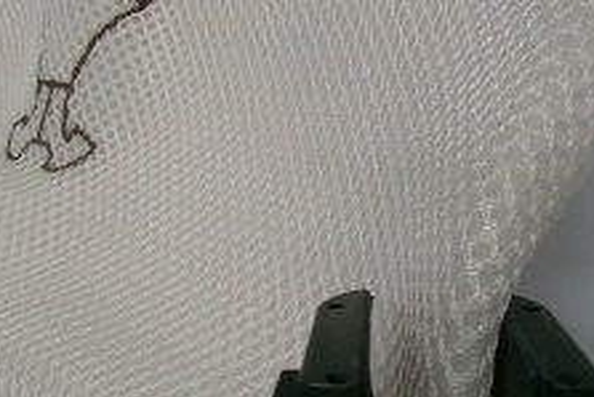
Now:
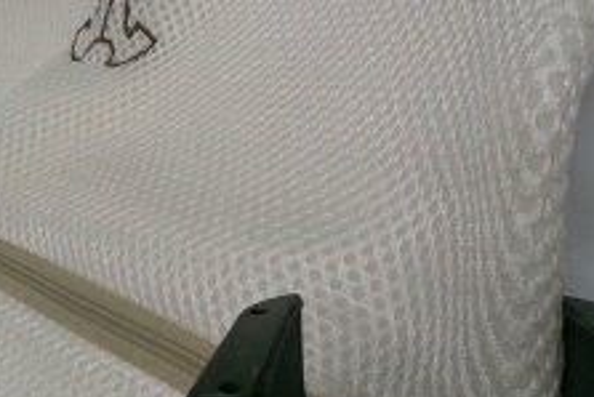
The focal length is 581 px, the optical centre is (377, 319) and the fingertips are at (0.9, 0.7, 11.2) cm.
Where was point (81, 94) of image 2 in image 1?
[14, 201]
